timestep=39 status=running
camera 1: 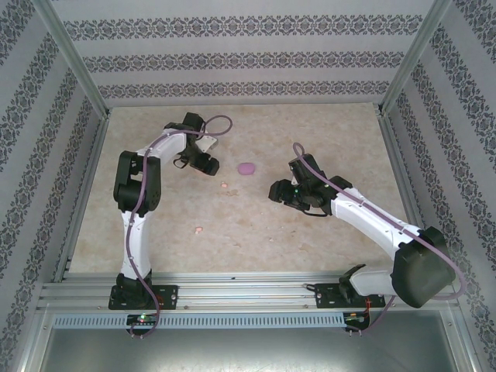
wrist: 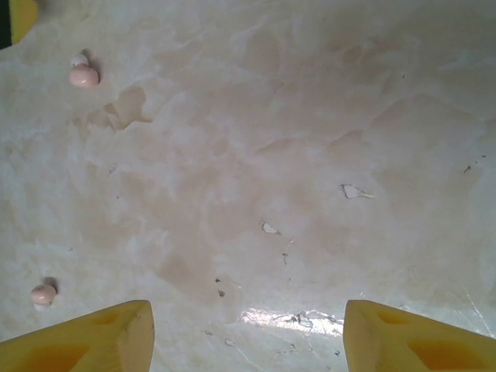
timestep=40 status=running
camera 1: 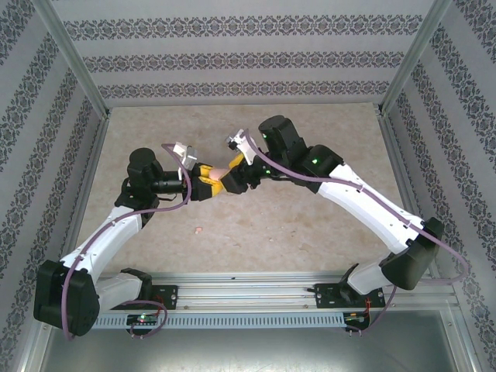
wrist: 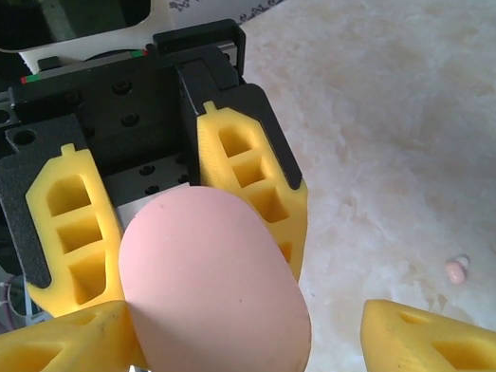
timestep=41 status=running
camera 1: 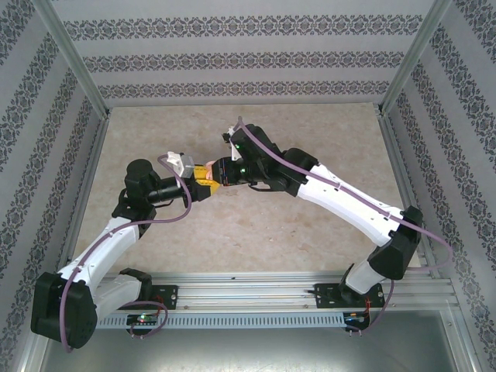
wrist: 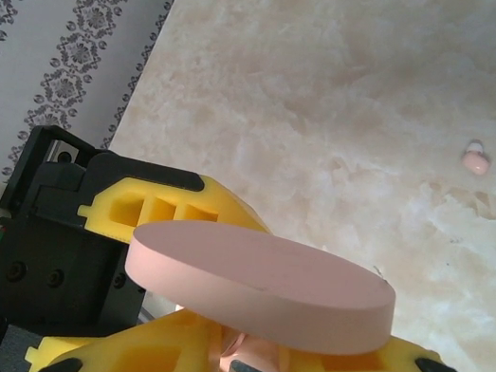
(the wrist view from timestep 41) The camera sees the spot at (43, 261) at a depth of 12.6 centimetres.
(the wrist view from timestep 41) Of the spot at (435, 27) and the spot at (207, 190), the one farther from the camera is the spot at (435, 27).
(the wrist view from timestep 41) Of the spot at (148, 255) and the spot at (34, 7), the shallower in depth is the spot at (148, 255).
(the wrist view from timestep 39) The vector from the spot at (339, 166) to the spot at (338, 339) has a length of 9.3 centimetres.
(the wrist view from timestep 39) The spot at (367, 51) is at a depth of 17.7 centimetres.
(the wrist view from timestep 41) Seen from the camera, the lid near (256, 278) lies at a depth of 6.6 centimetres.
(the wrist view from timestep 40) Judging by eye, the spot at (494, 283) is 34.4 centimetres from the camera.
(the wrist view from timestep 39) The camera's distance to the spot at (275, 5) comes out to 19.6 centimetres.
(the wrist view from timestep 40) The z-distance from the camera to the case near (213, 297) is 8.6 centimetres.
